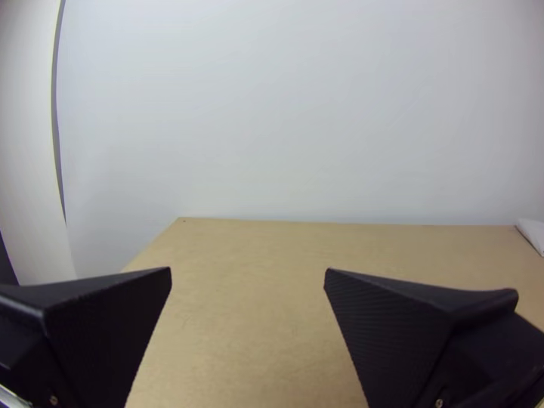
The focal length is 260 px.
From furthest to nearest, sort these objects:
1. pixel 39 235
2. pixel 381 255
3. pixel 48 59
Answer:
1. pixel 39 235
2. pixel 48 59
3. pixel 381 255

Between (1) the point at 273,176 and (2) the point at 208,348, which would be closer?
(2) the point at 208,348

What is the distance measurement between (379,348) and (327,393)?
16.2cm

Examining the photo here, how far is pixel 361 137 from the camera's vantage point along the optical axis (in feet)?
1.750

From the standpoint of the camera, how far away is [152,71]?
49.2 cm

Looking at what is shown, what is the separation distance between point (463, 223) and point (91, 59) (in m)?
1.085

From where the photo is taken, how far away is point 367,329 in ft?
0.244

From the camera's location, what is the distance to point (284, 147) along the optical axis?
54.2 centimetres

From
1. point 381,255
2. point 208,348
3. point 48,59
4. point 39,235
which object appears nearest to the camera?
point 208,348

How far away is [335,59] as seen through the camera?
1.581ft

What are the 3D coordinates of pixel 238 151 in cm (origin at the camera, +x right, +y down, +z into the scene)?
(-7.0, -11.2, 54.5)

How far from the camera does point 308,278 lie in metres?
0.359

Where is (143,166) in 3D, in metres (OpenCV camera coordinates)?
(-0.298, -0.089, 0.558)

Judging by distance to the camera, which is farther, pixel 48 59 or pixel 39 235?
pixel 39 235

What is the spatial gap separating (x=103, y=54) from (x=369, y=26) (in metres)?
0.638

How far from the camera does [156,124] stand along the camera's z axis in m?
0.529

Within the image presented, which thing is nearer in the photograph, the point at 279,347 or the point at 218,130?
the point at 279,347

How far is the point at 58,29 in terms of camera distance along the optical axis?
43.8 cm

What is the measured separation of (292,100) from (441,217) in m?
0.477

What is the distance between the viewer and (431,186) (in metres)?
0.560

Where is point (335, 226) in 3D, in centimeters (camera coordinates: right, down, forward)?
(13.7, 4.8, 55.7)

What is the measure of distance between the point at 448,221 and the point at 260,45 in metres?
0.628

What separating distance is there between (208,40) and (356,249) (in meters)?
0.519
